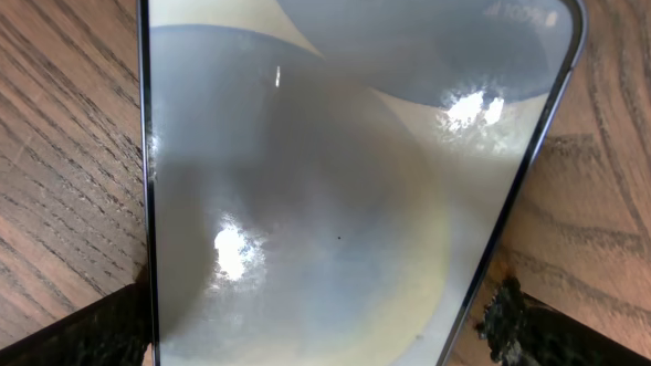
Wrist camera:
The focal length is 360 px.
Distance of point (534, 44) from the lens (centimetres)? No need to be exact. Approximately 6 centimetres.
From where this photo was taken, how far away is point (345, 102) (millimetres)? Around 69 millimetres.
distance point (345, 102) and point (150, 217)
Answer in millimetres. approx 50 millimetres
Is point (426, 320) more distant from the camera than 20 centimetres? No.
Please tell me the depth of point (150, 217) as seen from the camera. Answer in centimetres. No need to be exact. Roughly 8 centimetres.
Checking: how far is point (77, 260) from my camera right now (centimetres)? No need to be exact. Roughly 9 centimetres from the viewpoint.
